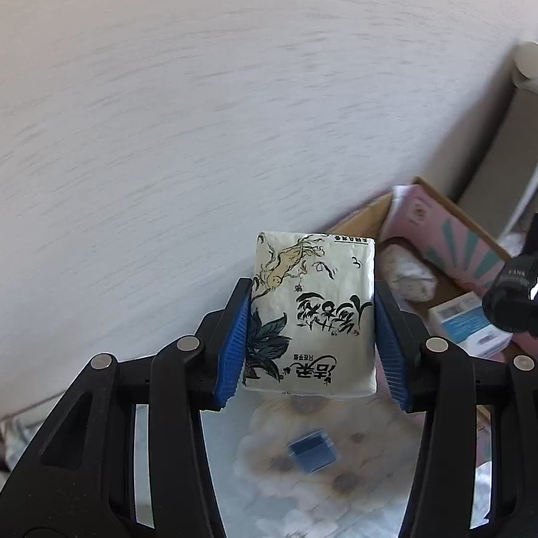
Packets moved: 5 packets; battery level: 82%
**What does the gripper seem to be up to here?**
It seems to be picking up or moving a printed white packet, perhaps to or from the cardboard box nearby.

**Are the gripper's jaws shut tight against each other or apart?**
They're apart, with a printed white packet held between them.

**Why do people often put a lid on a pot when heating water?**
A lid keeps heat and steam in, so the water boils sooner.

**For my lab report, what is the width of the white tissue pack seen at [313, 312]?**
4.4cm.

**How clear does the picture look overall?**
It's a bit soft and grainy, with muted, fairly dim lighting, though the printed packet is clear enough to make out.

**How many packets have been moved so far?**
5 packets

